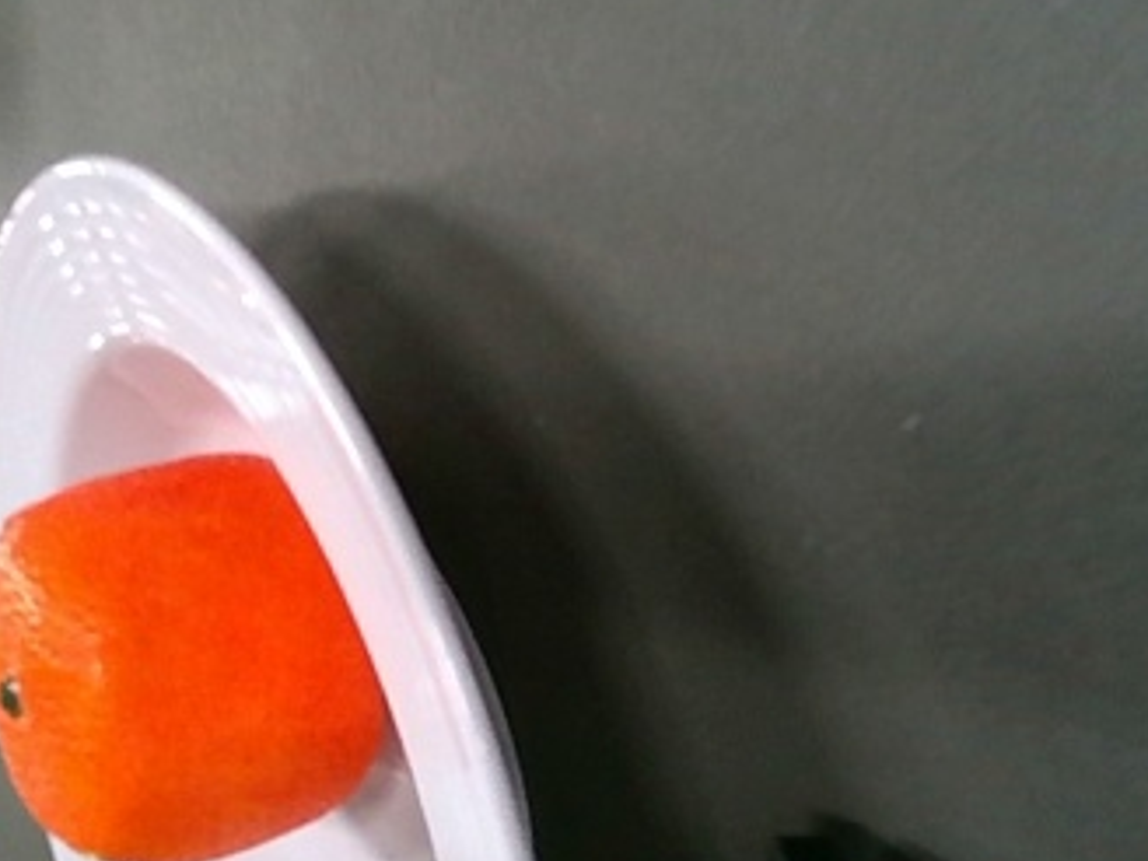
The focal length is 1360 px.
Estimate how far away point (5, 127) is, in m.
0.37
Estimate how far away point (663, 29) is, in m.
0.15
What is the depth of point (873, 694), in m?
0.14
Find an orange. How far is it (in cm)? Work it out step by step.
Position in the image: (176, 680)
Edge pixels: (110, 479), (234, 851)
Size in the image = sqrt((234 - 110)**2 + (851 - 479)**2) = 392 px
Physical size ~ 6.1 cm
Depth = focal length * physical size / size in the image = 1360 * 6.1 / 392 = 21.2 cm
